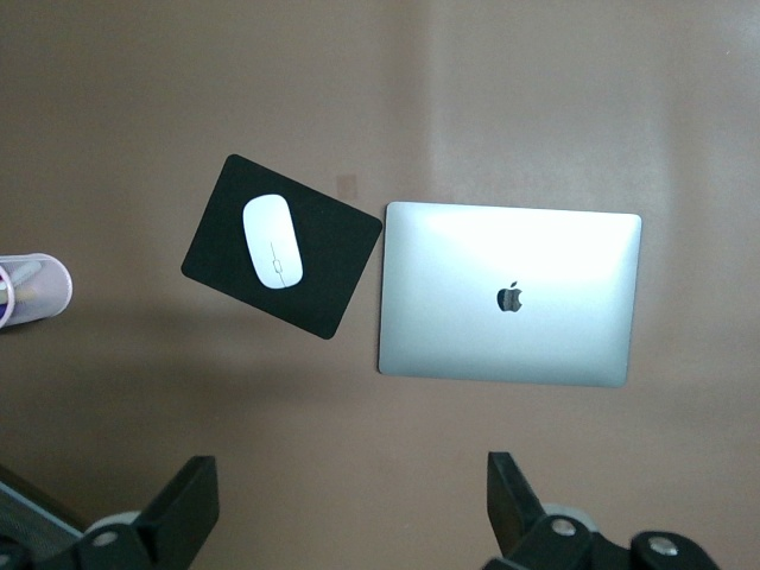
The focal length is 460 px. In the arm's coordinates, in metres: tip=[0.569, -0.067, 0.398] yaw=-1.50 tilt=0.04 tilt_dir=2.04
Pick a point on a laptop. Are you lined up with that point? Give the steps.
Laptop: at (500, 293)
Where the gripper would land: (388, 306)
Offset right in the image: about 0.135 m
Offset up in the image: about 0.013 m
Image right, in the arm's axes = (cos(yaw), sin(yaw)) = (cos(-1.50), sin(-1.50)) = (0.071, -0.997)
Image up, in the arm's axes = (-sin(yaw), cos(yaw)) = (0.997, 0.071)
Move = offset right * image right + offset up * image up = 0.135 * (0.071, -0.997) + 0.013 * (0.997, 0.071) = (0.023, -0.134) m
New position = tip + move = (0.569, -0.067) + (0.023, -0.134) = (0.592, -0.201) m
Length of the move = sqrt(0.023^2 + (-0.134)^2) = 0.136 m
Lined up (within 0.02 m)? 0.136 >= 0.02, so no
